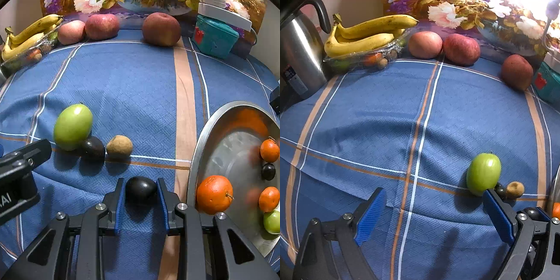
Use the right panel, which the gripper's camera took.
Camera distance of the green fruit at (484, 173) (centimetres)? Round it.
12 centimeters
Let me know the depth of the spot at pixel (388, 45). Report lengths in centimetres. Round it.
19 centimeters
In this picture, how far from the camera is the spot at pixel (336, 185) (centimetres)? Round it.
15 centimeters
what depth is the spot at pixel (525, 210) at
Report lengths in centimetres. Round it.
12 centimeters
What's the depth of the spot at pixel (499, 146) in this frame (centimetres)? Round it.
16 centimeters
